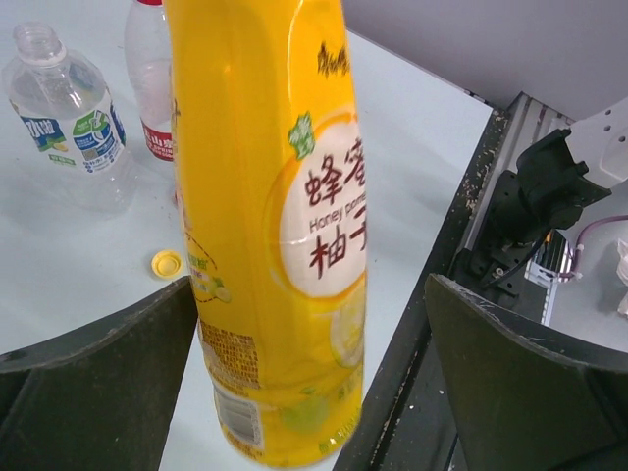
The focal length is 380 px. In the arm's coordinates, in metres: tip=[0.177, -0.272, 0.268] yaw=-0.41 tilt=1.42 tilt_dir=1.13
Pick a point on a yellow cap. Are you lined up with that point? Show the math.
Yellow cap: pixel (167, 264)
Spot straight below the gripper: (312, 283)
Gap right in the picture ≈ -0.112 m
Gap up in the picture ≈ 0.125 m
Picture right, in the arm's axes = (cos(yaw), sin(yaw)) = (cos(-0.41), sin(-0.41)) = (0.917, -0.399)
Picture up, in the arm's axes = (-sin(yaw), cos(yaw)) = (0.399, 0.917)
Move = gap right · picture right + gap up · picture up = -0.112 · (0.917, -0.399) + 0.125 · (0.399, 0.917) = (-0.053, 0.159) m
Goal = tip + move = (0.177, -0.272) + (-0.053, 0.159) = (0.124, -0.113) m
Distance to move = √((-0.053)² + 0.159²) = 0.168 m
Lined up (within 0.02 m)? 0.168 ≥ 0.02, so no
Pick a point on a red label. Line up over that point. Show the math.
Red label: pixel (158, 141)
Spot straight below the gripper: (312, 283)
Gap right in the picture ≈ -0.131 m
Gap up in the picture ≈ 0.232 m
Picture right, in the arm's axes = (cos(yaw), sin(yaw)) = (cos(-0.41), sin(-0.41)) = (0.917, -0.399)
Picture up, in the arm's axes = (-sin(yaw), cos(yaw)) = (0.399, 0.917)
Move = gap right · picture right + gap up · picture up = -0.131 · (0.917, -0.399) + 0.232 · (0.399, 0.917) = (-0.028, 0.265) m
Goal = tip + move = (0.177, -0.272) + (-0.028, 0.265) = (0.149, -0.007) m
Distance to move = √((-0.028)² + 0.265²) = 0.266 m
Lined up before moving (within 0.02 m)? 0.266 ≥ 0.02, so no
